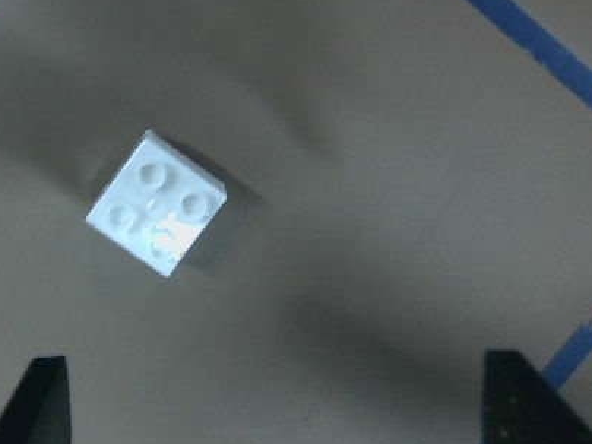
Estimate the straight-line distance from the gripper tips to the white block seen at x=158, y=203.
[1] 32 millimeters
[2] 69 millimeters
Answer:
2
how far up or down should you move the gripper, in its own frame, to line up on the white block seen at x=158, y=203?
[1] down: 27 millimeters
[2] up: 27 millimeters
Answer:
2
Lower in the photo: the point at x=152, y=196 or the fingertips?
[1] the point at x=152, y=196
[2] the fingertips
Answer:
2
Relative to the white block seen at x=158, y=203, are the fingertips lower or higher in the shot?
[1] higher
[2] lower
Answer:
2
